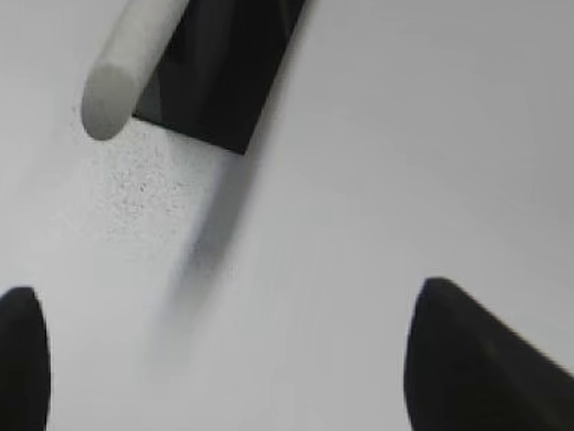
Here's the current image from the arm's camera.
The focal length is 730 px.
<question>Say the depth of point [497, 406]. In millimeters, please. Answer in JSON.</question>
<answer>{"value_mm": 92}</answer>
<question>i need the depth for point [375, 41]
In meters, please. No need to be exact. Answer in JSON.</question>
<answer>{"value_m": 0.43}</answer>
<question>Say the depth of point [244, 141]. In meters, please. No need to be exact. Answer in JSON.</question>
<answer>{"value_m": 0.40}</answer>
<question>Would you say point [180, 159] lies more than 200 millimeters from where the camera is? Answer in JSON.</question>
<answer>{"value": true}</answer>
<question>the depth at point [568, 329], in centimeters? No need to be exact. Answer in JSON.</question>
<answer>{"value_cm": 39}</answer>
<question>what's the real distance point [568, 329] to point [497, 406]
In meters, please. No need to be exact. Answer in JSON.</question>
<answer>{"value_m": 0.32}</answer>
